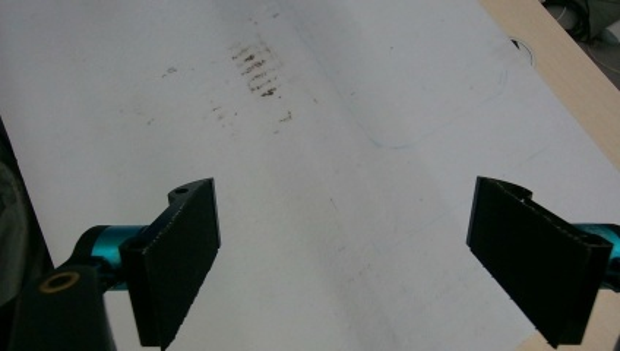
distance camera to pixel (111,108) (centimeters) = 31.3
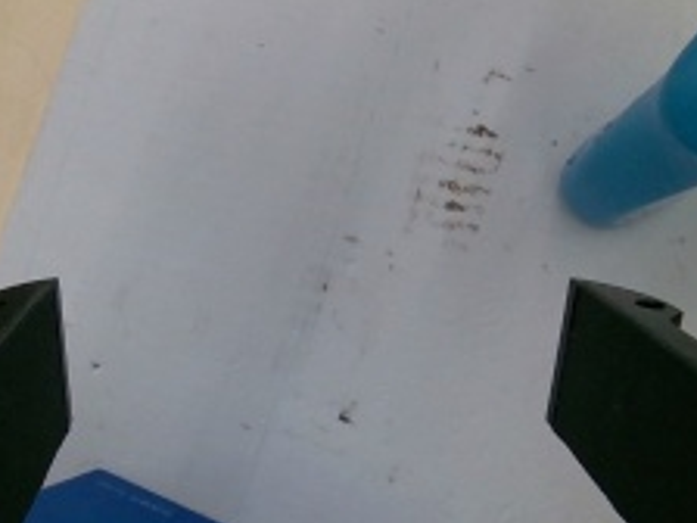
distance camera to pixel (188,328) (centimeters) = 40.0
